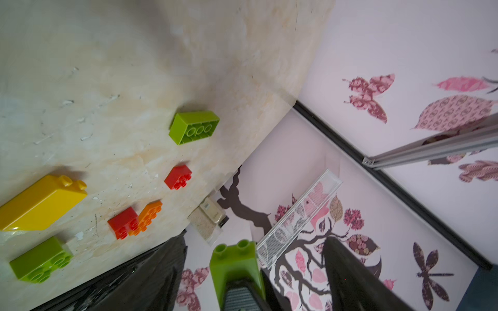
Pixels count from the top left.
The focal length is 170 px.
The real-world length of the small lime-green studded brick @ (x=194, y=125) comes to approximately 0.069 metres.
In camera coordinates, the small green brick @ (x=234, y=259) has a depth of 0.113 metres.
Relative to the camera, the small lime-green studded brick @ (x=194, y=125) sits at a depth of 0.221 metres.
